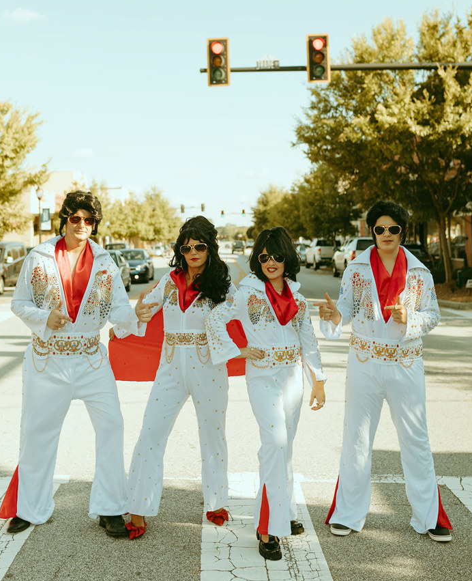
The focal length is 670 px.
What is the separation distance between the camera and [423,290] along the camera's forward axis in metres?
4.01

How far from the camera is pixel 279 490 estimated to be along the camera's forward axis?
369 cm

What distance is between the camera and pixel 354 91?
20.2m

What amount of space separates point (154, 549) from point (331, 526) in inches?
41.8

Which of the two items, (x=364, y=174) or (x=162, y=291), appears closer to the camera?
(x=162, y=291)

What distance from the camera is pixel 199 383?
3.97 meters

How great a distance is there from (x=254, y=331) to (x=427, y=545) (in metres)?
1.56

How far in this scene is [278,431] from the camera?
3.72 metres

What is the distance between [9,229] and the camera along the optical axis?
27.9m

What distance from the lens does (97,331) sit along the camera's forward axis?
4127 mm

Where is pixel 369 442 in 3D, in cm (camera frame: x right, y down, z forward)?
(80, 91, 400)

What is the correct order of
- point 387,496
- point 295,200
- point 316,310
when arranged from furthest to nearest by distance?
point 295,200, point 316,310, point 387,496

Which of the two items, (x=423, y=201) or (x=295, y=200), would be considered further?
(x=295, y=200)

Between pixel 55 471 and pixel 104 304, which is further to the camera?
pixel 55 471

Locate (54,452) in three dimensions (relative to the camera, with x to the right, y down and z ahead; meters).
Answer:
(-1.11, 0.98, 4.05)

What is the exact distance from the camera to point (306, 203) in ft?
151

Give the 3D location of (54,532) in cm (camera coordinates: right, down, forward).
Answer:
(-108, 144, 398)

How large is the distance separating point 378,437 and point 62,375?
3.27 m

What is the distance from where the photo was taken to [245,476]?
499 cm

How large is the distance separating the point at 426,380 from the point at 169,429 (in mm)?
5306

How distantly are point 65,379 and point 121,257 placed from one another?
879 inches

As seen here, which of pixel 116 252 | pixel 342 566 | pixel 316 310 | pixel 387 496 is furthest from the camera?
pixel 116 252

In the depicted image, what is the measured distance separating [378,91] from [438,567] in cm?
1792
